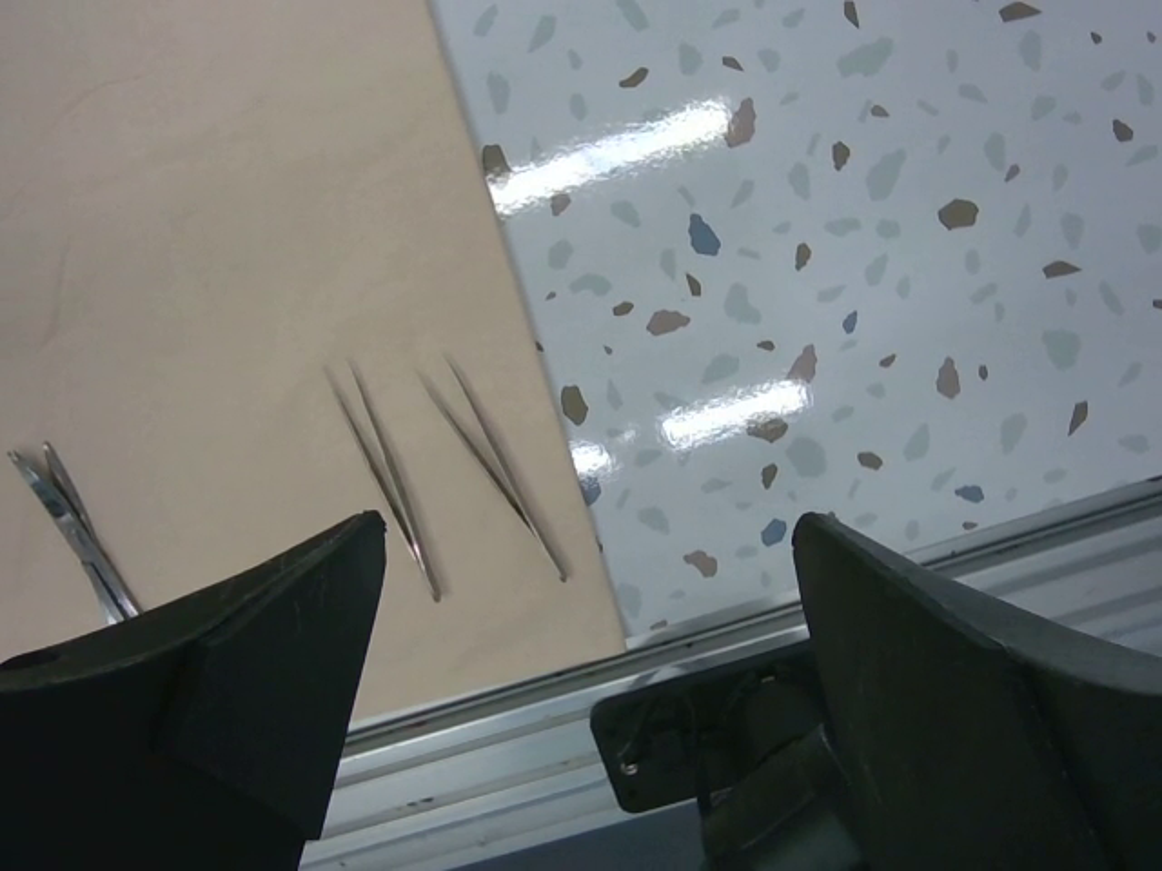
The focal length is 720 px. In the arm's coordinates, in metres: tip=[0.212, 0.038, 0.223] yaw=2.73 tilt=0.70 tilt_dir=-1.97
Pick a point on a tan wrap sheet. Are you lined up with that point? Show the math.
Tan wrap sheet: at (244, 200)
Going straight down, the gripper lands at: (599, 408)
Error right in the picture ~ -0.167 m
Error up in the picture ~ 0.100 m
Picture right, in the arm's axes = (cos(yaw), sin(yaw)) = (cos(2.73), sin(2.73)) = (-0.916, 0.400)
Picture up, in the arm's axes = (-sin(yaw), cos(yaw)) = (-0.400, -0.916)
Move = error right * picture right + error up * picture up = -0.167 * (-0.916, 0.400) + 0.100 * (-0.400, -0.916) = (0.113, -0.158) m
New position = tip + move = (0.212, 0.038) + (0.113, -0.158) = (0.325, -0.120) m
Distance to move = sqrt(0.113**2 + (-0.158)**2) = 0.194 m
Lined up (within 0.02 m)? 0.194 >= 0.02, so no
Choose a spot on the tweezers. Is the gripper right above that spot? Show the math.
Tweezers: at (55, 489)
Going straight down, the gripper lands at: (599, 408)
Error right in the picture ~ -0.280 m
Error up in the picture ~ -0.041 m
Picture right, in the arm's axes = (cos(yaw), sin(yaw)) = (cos(2.73), sin(2.73)) = (-0.916, 0.400)
Picture up, in the arm's axes = (-sin(yaw), cos(yaw)) = (-0.400, -0.916)
Move = error right * picture right + error up * picture up = -0.280 * (-0.916, 0.400) + (-0.041) * (-0.400, -0.916) = (0.273, -0.074) m
New position = tip + move = (0.212, 0.038) + (0.273, -0.074) = (0.485, -0.036) m
Distance to move = sqrt(0.273**2 + (-0.074)**2) = 0.283 m
Lined up (within 0.02 m)? 0.283 >= 0.02, so no
